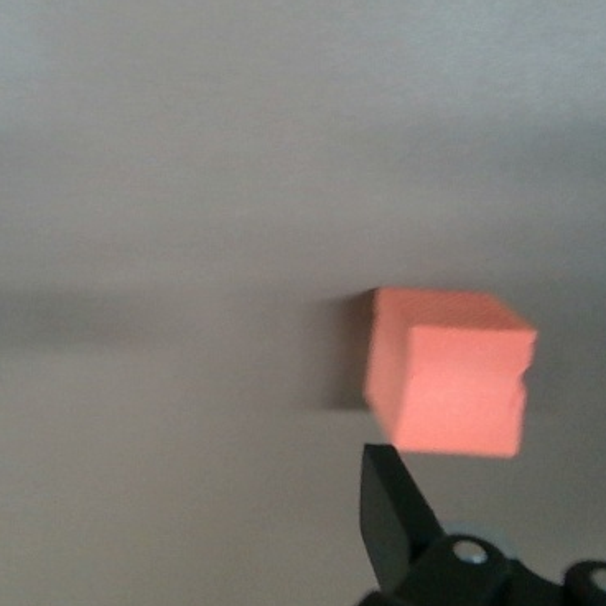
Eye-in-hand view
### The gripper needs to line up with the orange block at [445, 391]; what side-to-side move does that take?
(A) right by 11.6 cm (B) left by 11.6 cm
(A) right by 11.6 cm

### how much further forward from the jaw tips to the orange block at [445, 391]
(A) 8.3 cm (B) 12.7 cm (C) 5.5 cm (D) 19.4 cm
(B) 12.7 cm

